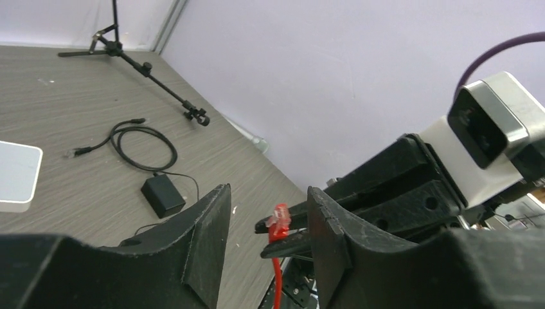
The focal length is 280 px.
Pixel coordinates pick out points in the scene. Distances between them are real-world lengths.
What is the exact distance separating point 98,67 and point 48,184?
377mm

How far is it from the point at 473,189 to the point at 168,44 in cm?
97.1

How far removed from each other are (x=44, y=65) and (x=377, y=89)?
30.55 inches

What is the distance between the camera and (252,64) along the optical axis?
2.788 feet

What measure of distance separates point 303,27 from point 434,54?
13.51 inches

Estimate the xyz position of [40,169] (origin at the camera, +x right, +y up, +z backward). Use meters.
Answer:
(-0.354, -0.020, -0.419)

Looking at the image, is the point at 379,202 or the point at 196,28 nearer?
the point at 379,202

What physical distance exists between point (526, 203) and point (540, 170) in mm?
977

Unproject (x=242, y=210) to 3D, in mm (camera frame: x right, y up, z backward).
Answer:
(-68, -125, -639)

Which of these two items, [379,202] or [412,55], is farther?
[412,55]

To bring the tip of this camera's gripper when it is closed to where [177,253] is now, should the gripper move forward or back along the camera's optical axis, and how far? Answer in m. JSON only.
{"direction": "back", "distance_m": 0.085}

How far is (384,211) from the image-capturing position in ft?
0.582

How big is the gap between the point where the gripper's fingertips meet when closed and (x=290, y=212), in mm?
50

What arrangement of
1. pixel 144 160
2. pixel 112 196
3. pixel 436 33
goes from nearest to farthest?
pixel 112 196
pixel 144 160
pixel 436 33

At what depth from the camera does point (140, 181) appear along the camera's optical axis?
0.519 meters

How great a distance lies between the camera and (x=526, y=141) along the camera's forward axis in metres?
0.136

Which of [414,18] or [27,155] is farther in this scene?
[414,18]

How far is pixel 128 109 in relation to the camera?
634 millimetres

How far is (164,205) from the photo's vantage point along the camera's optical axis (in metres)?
0.479

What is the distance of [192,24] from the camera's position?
2.868ft

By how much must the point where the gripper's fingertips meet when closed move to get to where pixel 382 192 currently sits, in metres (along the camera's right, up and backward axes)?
(0.079, -0.007, -0.042)

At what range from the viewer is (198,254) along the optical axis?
0.272 ft

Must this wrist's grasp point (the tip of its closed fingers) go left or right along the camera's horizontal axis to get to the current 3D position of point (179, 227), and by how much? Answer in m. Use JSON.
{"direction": "left", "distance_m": 0.026}

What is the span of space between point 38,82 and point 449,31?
895mm

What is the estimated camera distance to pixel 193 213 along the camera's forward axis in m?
0.099

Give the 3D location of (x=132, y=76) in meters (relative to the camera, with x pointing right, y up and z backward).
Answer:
(-0.370, 0.212, -0.729)

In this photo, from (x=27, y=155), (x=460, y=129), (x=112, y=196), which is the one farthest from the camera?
(x=112, y=196)
